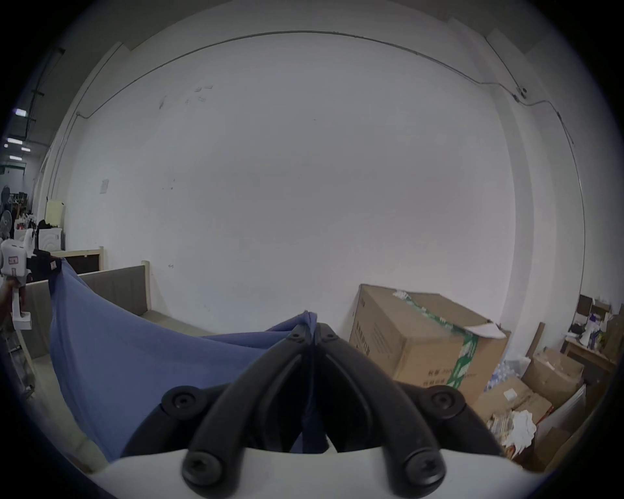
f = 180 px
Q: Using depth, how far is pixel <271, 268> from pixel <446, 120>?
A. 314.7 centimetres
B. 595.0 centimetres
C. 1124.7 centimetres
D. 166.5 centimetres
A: D. 166.5 centimetres
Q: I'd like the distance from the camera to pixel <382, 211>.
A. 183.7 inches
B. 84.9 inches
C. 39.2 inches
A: C. 39.2 inches
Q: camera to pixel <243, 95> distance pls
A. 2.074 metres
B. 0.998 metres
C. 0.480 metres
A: B. 0.998 metres
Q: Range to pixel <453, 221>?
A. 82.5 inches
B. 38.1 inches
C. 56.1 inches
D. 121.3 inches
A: B. 38.1 inches
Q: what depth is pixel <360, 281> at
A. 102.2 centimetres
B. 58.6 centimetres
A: A. 102.2 centimetres
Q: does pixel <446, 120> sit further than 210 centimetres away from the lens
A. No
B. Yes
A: A. No
